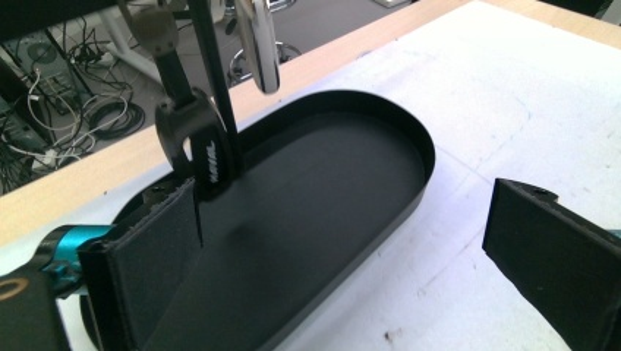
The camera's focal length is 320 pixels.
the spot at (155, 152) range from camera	34.0 cm
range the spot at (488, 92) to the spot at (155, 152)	37.8 cm
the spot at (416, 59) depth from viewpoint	40.8 cm
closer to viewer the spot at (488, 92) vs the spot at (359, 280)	The spot at (359, 280)
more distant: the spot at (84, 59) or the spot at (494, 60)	The spot at (84, 59)
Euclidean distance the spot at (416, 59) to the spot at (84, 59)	172.0 cm
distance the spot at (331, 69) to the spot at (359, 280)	29.6 cm
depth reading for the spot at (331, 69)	43.0 cm
